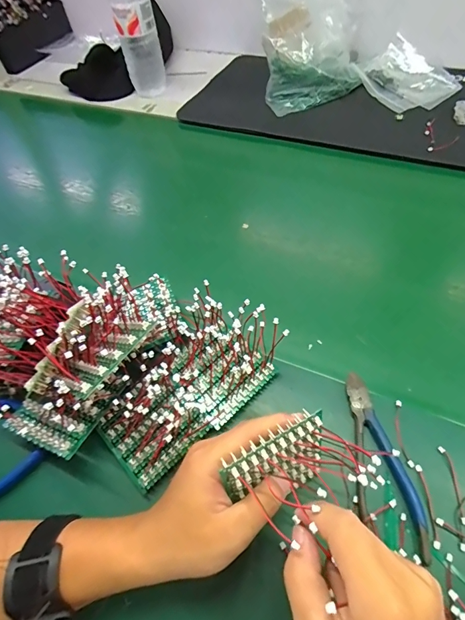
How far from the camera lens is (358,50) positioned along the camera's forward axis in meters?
0.73

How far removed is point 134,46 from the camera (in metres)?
0.69

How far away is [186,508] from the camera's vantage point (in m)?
0.25

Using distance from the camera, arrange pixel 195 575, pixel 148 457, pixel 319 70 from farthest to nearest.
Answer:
pixel 319 70
pixel 148 457
pixel 195 575

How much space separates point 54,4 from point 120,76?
1.179 feet

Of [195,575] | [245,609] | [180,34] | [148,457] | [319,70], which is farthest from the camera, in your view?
[180,34]

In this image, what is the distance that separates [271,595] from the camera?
0.28 m

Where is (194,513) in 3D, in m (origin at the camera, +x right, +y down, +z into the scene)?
(-0.025, 0.132, 0.245)

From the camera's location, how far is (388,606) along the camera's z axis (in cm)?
17.9

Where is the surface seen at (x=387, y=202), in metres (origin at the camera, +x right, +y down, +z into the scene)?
(0.211, -0.147, 0.499)

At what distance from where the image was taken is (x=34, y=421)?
0.34m

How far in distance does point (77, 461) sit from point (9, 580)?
0.10 m

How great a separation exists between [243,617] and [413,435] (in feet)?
0.64

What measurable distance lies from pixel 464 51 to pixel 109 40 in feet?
2.42

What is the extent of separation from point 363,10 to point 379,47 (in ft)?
0.23

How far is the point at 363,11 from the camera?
2.269ft

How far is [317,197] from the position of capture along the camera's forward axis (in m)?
0.52

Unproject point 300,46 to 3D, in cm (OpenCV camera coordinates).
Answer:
(11.9, -45.8, 63.7)

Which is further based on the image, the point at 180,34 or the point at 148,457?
the point at 180,34

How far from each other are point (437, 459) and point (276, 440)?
0.16m

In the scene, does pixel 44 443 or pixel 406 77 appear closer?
pixel 44 443

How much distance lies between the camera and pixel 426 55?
713mm

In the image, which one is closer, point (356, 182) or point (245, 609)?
point (245, 609)
